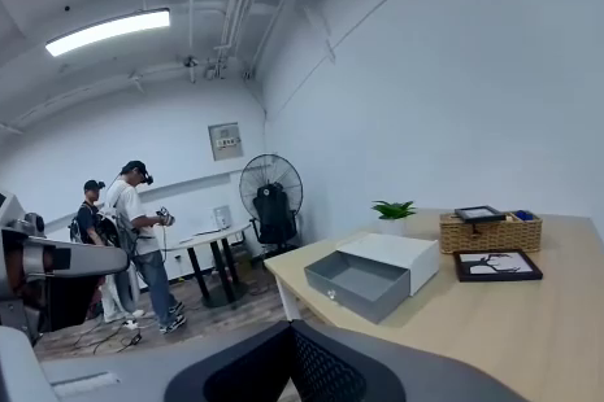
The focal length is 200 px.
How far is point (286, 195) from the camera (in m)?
2.38
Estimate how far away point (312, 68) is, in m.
1.60
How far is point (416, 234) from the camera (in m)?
0.72
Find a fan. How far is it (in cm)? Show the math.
Position in the image: (269, 183)
Edges: (250, 212), (301, 191)
Span in the image = √((301 − 250)² + (212 − 191)²) = 55 px
Physical span ≈ 67.3 cm
Distance from the camera = focal length × physical span / span in the image = 200 × 67.3 / 55 = 244.7 cm
